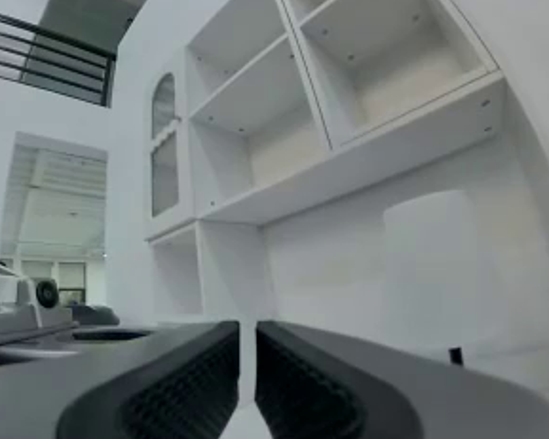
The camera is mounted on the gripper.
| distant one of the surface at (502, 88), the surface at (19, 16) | the surface at (19, 16) |
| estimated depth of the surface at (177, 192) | 0.78 m |
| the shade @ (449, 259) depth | 0.31 m |
